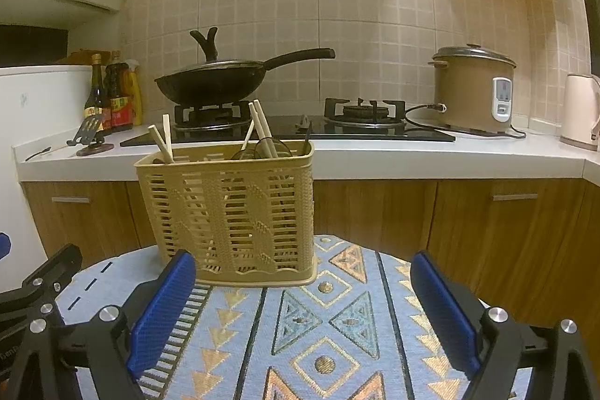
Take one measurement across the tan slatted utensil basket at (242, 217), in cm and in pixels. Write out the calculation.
Real size ≈ 16.0 cm
Edge pixels: (223, 145), (230, 285)
Size in the image = √((230 - 223)² + (285 - 145)²) = 140 px
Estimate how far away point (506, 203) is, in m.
0.496
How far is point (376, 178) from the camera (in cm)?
46.3
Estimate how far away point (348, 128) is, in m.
0.641
